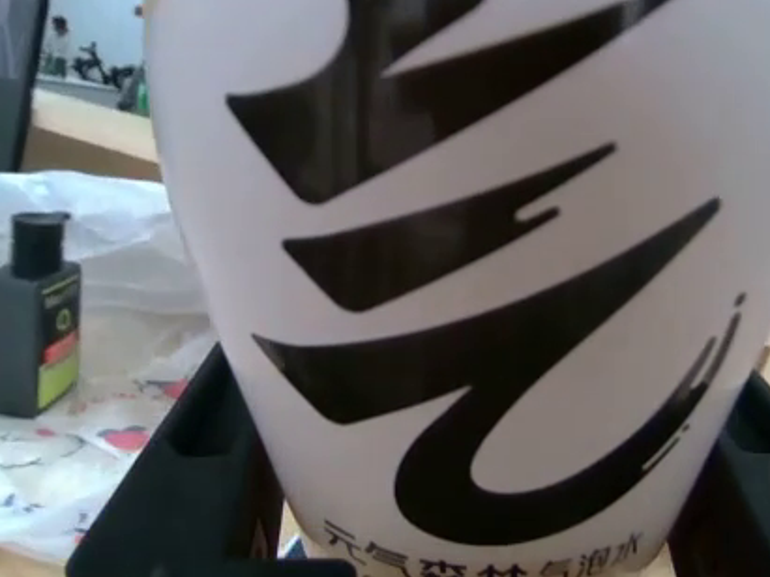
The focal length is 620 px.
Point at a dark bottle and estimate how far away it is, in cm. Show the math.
Location: (34, 287)
Endpoints: (32, 214), (32, 416)
Apparent size = 416 - 214 = 202 px
Actual size ≈ 14.3 cm
Depth = focal length × actual size / apparent size = 620 × 14.3 / 202 = 43.9 cm
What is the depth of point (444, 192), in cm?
5.3
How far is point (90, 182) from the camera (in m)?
0.481
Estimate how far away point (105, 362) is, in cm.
51.7
